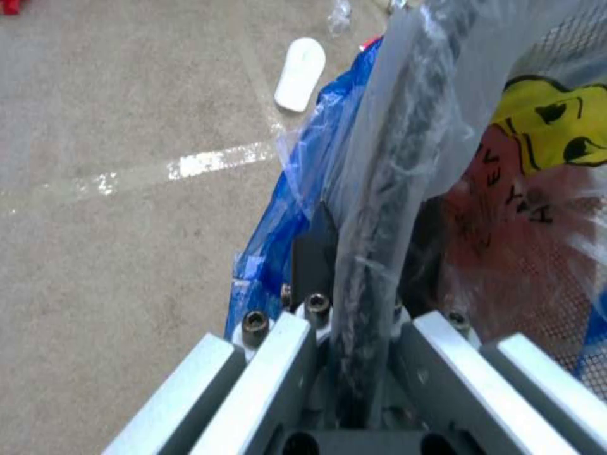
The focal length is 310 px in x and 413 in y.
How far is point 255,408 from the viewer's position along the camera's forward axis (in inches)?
2.60

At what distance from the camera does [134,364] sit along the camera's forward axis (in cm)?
46.5

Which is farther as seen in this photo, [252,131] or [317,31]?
[317,31]

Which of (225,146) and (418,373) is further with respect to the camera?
(225,146)

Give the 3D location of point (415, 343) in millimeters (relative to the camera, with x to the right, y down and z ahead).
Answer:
(32, 25, 88)

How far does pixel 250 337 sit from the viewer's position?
0.318ft

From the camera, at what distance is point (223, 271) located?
0.564 metres

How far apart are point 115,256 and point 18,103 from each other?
0.356 m

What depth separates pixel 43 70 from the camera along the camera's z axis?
67.9 centimetres

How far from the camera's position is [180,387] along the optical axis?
72 millimetres

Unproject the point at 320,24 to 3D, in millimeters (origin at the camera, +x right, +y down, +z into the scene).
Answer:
(56, -503, 1022)

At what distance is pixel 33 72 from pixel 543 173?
2.981 ft

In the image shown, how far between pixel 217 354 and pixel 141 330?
0.480 m

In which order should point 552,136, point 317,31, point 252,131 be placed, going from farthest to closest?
point 317,31 → point 252,131 → point 552,136

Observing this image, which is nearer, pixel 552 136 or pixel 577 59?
pixel 577 59

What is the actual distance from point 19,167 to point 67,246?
16.9 centimetres

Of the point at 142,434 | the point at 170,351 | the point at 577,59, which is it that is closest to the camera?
the point at 142,434

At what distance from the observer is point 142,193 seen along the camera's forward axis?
0.599 metres

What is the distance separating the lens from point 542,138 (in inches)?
6.53

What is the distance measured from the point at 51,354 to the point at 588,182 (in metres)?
0.613

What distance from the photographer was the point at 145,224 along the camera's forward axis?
572 millimetres

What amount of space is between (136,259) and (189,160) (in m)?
0.197

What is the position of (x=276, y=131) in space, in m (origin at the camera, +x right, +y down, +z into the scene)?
(-0.065, -0.173, 0.749)
